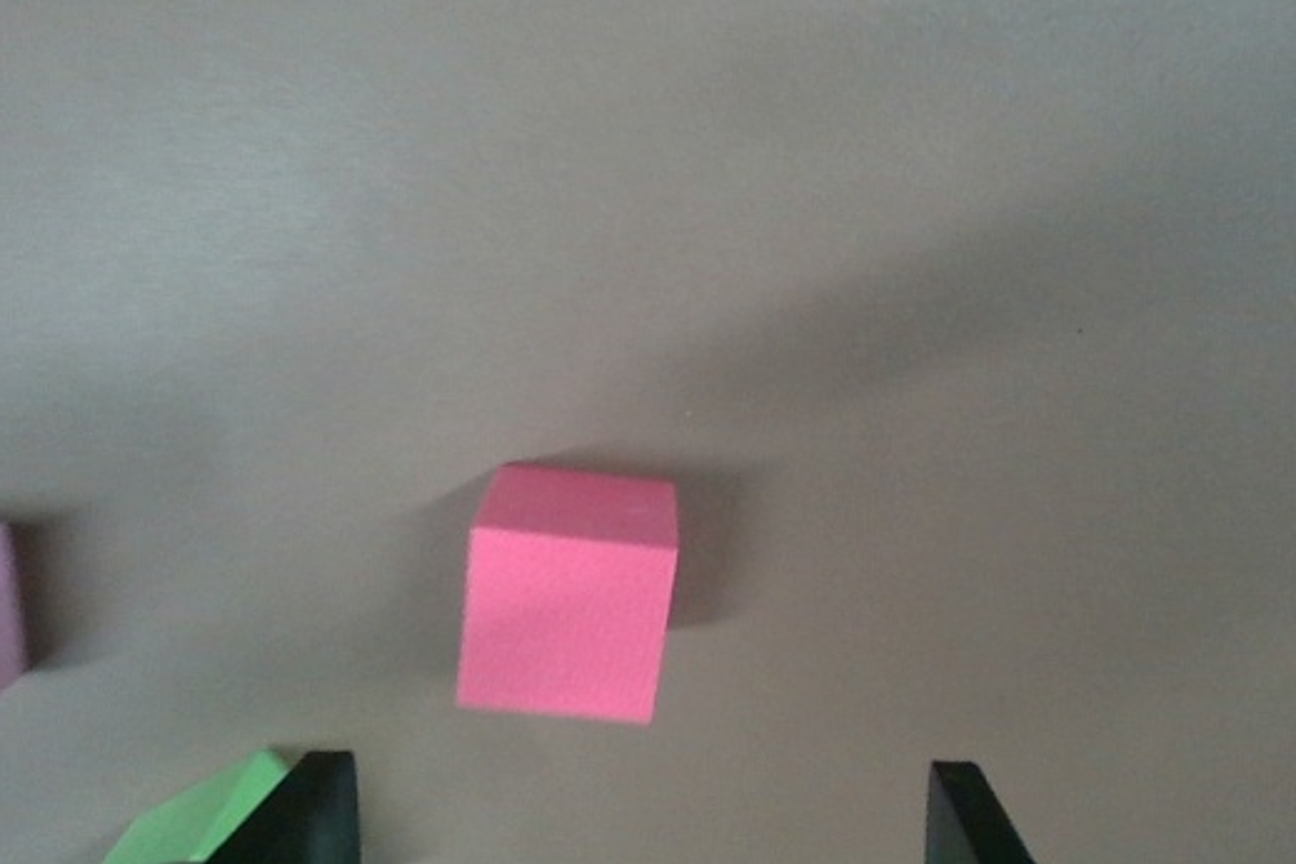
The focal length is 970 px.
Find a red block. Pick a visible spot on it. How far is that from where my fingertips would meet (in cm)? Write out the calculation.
Where the fingertips would meet: pixel (643, 808), depth ≈ 16.4 cm
Red block: pixel (568, 590), depth ≈ 28.8 cm
Ahead = object depth − fingertip depth = 28.8 − 16.4 = 12.4 cm
Right of the fingertips ≈ -3.0 cm
Down from the fingertips ≈ -1.8 cm
Total distance = √(ahead² + right² + down²) = √(12.4² + (-3.0)² + (-1.8)²) = 12.9 cm
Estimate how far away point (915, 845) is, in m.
0.396
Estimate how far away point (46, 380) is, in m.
0.316
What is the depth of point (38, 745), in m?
0.358
